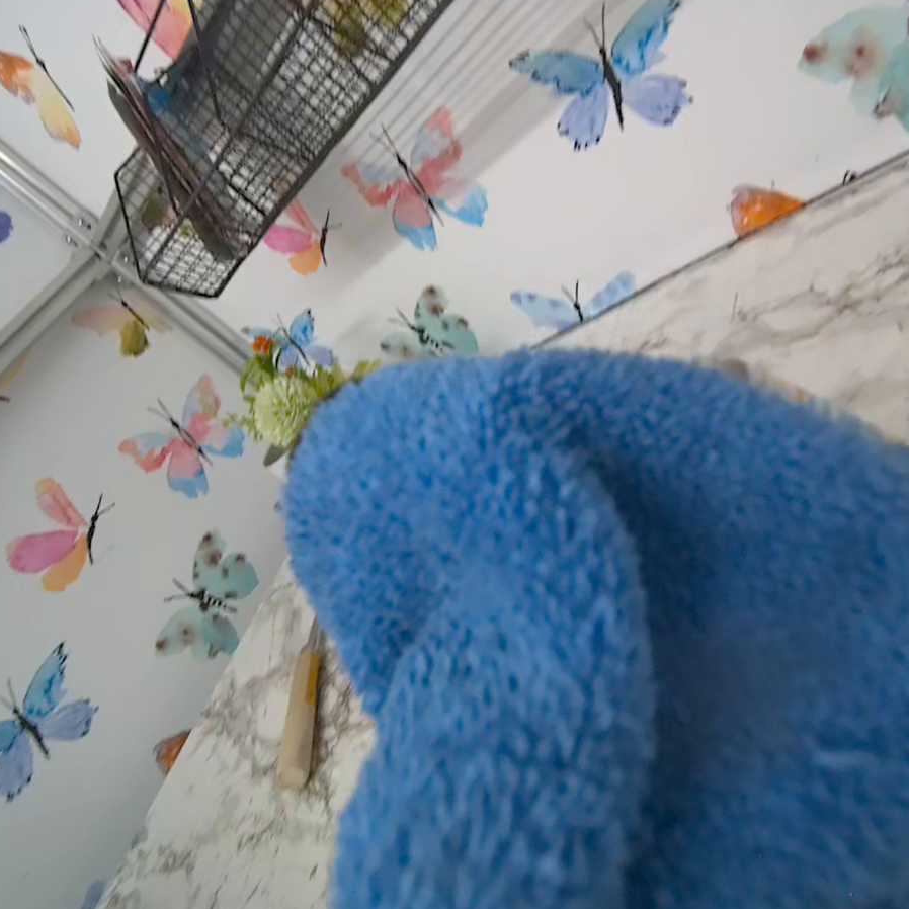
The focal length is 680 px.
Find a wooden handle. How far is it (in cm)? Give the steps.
Location: (297, 739)
Endpoints: (292, 789), (306, 650)
Size in pixels = √((306 − 292)² + (789 − 650)²) = 140 px
True size ≈ 11.5 cm
Distance from the camera = focal length × true size ÷ size in pixels = 680 × 11.5 ÷ 140 = 55.9 cm
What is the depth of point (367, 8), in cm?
53.4
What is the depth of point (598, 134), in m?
0.558
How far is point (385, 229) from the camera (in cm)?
71.3
